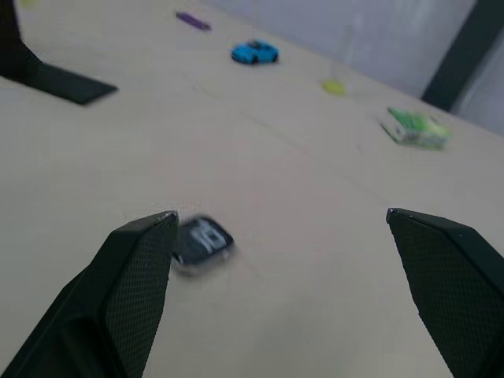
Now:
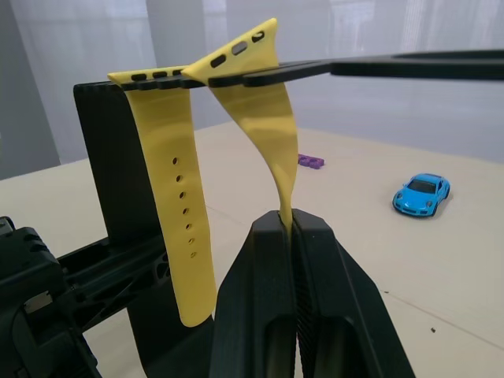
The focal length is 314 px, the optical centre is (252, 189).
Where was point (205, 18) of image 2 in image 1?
out of view
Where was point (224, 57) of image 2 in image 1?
moved
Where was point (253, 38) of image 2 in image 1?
out of view
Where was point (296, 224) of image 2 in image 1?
on the gripper
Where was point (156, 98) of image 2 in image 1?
out of view
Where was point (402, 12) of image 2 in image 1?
out of view
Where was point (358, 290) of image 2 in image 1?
on the gripper
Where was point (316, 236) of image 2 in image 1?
on the gripper
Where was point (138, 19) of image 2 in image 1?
out of view
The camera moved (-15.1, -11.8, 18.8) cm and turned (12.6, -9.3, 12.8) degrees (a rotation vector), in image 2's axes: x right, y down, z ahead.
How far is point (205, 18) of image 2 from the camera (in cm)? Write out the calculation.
Same point in image 1: out of view, so can't triangulate
Depth: about 87.4 cm
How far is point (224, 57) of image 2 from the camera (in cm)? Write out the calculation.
Same point in image 1: it moved, so can't triangulate
Depth: about 7.0 cm
